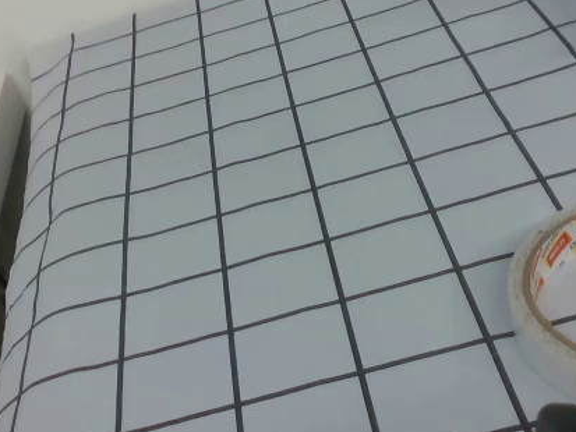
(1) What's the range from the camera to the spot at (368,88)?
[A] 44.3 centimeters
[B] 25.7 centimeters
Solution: A
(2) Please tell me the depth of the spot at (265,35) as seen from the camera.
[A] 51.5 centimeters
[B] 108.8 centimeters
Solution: A
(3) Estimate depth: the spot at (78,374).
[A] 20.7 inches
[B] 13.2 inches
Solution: B
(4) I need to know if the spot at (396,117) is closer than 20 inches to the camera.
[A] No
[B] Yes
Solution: B
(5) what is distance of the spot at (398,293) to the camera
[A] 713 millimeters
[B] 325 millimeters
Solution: B
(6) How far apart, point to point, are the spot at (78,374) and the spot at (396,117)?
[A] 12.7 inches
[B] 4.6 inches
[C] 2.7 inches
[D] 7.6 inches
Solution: D
